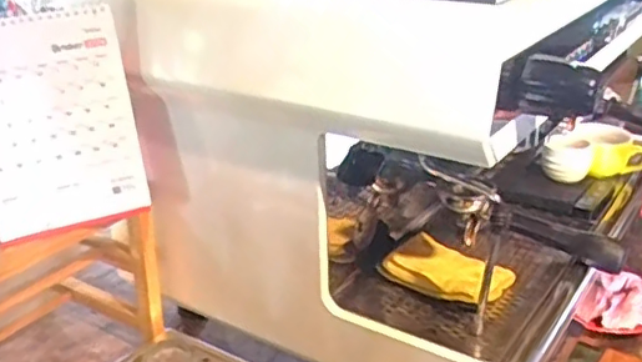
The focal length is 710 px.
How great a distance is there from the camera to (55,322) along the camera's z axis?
2.992 ft

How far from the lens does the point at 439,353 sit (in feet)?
2.122

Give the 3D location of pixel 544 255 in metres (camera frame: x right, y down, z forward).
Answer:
(0.251, 0.084, 0.805)

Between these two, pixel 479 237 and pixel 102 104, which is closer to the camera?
pixel 102 104

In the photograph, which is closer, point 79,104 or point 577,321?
point 79,104

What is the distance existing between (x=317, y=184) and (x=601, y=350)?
448mm

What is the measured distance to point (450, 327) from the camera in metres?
0.674

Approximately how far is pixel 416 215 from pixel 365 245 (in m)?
0.144

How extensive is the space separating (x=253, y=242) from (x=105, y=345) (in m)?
0.288

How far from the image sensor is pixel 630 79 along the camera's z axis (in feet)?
3.327

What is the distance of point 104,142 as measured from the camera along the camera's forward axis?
2.284 feet

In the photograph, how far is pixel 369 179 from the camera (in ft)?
2.861

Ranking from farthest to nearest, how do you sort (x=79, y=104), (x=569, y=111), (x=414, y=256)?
(x=414, y=256) → (x=79, y=104) → (x=569, y=111)

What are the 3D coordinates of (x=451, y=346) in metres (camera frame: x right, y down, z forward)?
(0.120, 0.151, 0.652)

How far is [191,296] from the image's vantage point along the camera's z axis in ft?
2.677

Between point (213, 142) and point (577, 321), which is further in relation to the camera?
point (577, 321)

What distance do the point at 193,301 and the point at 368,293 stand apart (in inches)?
8.33

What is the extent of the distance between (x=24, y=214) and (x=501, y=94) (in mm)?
452

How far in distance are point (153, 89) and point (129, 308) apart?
0.280 metres

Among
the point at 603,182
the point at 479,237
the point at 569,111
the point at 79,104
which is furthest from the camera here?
the point at 603,182

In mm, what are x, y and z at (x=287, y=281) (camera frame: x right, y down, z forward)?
(-34, 100, 704)

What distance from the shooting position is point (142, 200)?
2.371 feet

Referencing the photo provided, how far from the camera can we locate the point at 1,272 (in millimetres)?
660
